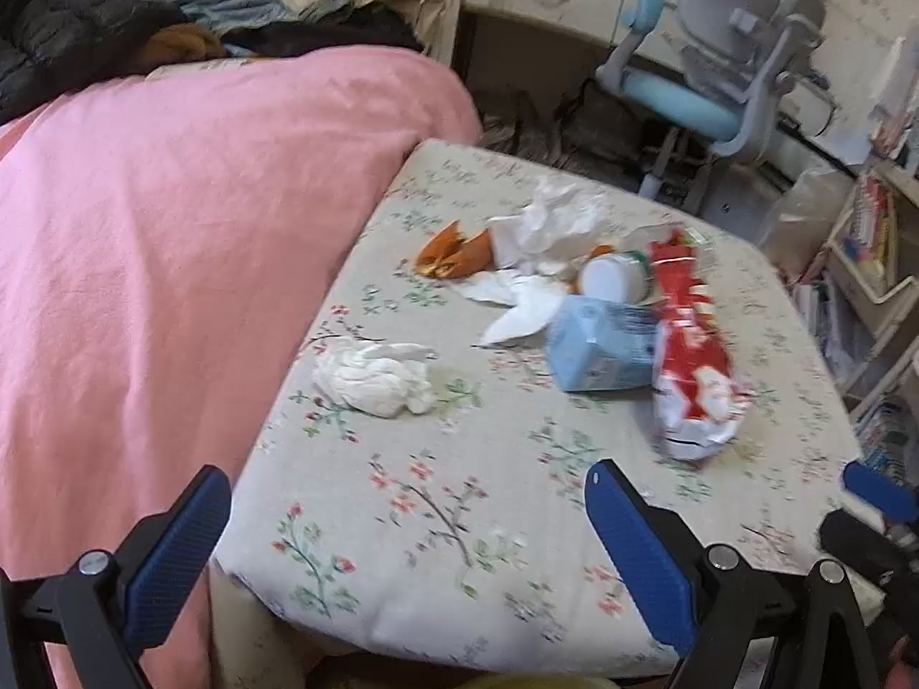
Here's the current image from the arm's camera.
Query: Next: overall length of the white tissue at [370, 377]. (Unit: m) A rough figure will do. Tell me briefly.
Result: Estimated 0.06 meters.
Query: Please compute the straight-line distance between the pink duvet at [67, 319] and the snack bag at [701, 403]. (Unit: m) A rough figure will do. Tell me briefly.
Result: ~0.34 meters
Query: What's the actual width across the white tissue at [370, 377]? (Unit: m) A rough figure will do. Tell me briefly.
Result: I'd estimate 0.04 meters.
